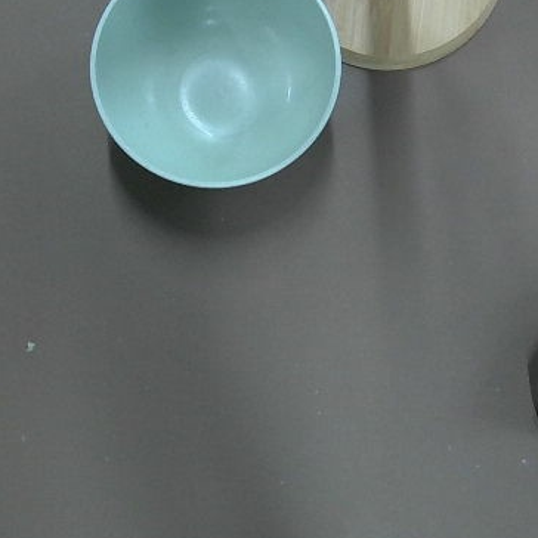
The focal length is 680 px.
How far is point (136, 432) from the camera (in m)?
0.397
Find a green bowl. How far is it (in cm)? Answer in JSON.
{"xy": [216, 49], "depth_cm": 41.4}
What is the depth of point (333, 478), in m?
0.394
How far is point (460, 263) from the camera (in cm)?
41.0
